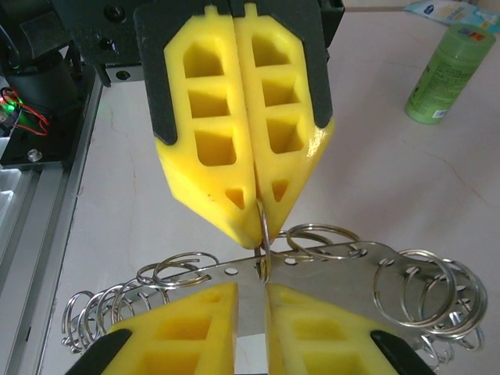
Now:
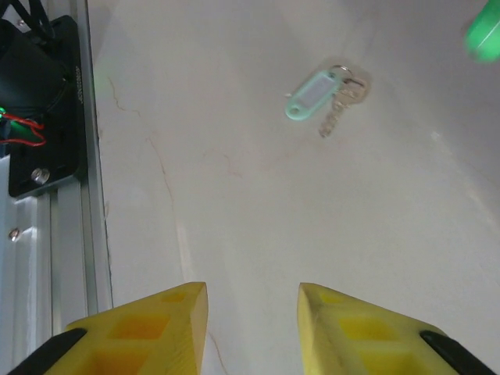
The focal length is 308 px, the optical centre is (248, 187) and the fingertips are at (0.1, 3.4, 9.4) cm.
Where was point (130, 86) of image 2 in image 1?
[125, 117]
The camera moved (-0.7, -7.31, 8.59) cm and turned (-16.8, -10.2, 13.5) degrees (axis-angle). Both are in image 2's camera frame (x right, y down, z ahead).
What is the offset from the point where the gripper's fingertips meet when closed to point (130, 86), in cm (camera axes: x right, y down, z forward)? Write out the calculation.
In image 1: (125, 117)
Lens distortion: small
Corrected for the turn = (125, 117) rotated by (16.8, 10.2, -13.5) degrees = (152, 48)
Shift in y = 48 - 86 = -38 px
Pixels from centre = 48 - 187 = -139 px
Depth = (focal length * move down - pixels from centre * move ahead) / shift = (308 * (-7.31) - (-139) * 8.59) / (-38) = (-2251.48 - (-1194.01)) / (-38) = -1057.47 / (-38) = 27.8 cm
Right of the camera = (x - centre x) * depth / focal length = (130 - 248) * 27.8 / 308 = -10.7 cm
Down from the camera = (y - centre y) * depth / focal length = (86 - 187) * 27.8 / 308 = -9.1 cm
Offset = (right, down, depth) - fingertips = (-10.7, -9.1, 27.8) - (0.1, 3.4, 9.4) = (-10.8, -12.5, 18.4) cm
If I closed now, would that point be between the fingertips? no
